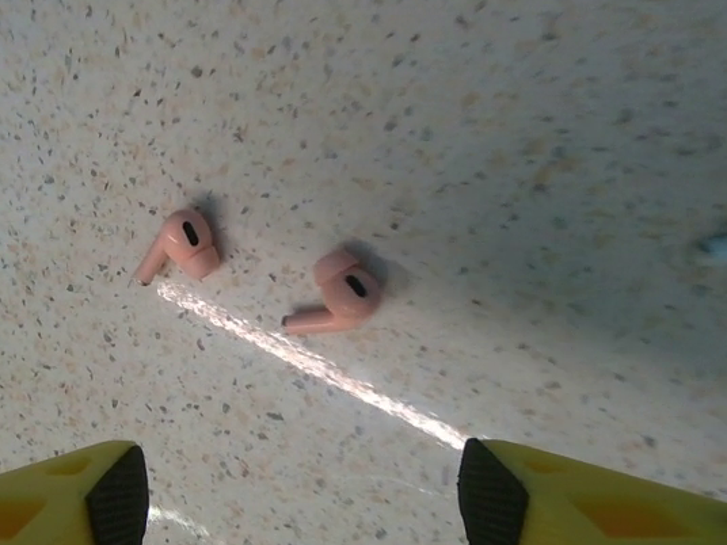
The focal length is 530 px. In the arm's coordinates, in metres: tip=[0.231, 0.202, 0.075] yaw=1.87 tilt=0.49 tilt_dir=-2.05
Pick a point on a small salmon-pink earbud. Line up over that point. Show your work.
Small salmon-pink earbud: pixel (351, 290)
Going straight down, the gripper lands at: (382, 361)
Error right in the image ~ -0.005 m
Error up in the image ~ 0.024 m
Image right, in the arm's axes = (cos(yaw), sin(yaw)) = (cos(1.87), sin(1.87)) = (-0.295, 0.956)
Image up, in the arm's axes = (-sin(yaw), cos(yaw)) = (-0.956, -0.295)
Move = error right * image right + error up * image up = -0.005 * (-0.295, 0.956) + 0.024 * (-0.956, -0.295) = (-0.021, -0.012) m
New position = tip + move = (0.231, 0.202) + (-0.021, -0.012) = (0.210, 0.190) m
Length of the move = sqrt((-0.021)**2 + (-0.012)**2) = 0.024 m
Lined up before the move (within 0.02 m)? 0.024 >= 0.02, so no
